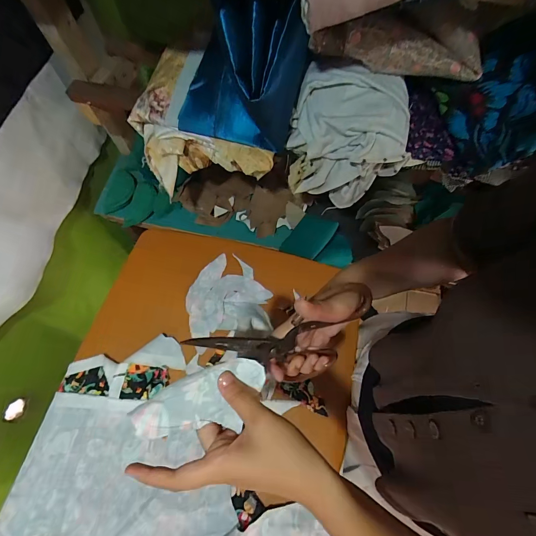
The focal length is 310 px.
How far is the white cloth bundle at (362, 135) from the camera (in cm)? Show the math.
Endpoints: (349, 65), (349, 207)
True size ≈ 23.8 cm
Size in pixels = 207 - 65 = 142 px
Distance from the camera = focal length · true size / size in pixels = 310 · 23.8 / 142 = 52.0 cm
